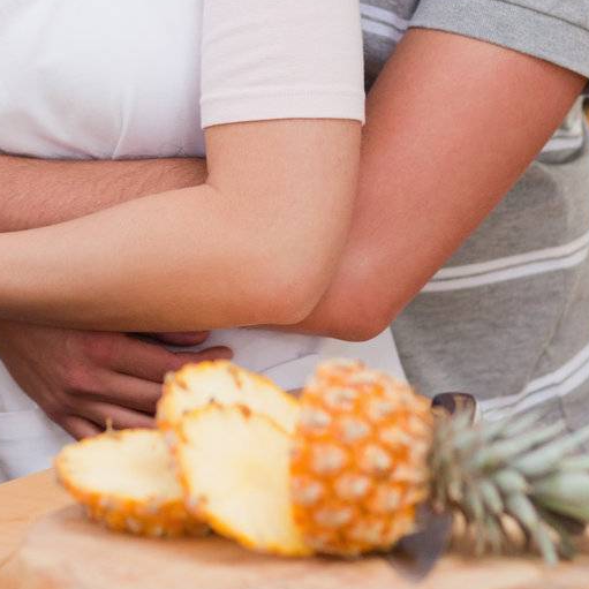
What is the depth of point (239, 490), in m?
1.782
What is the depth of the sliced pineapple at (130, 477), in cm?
180.1
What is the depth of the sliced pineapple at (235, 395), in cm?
183.1
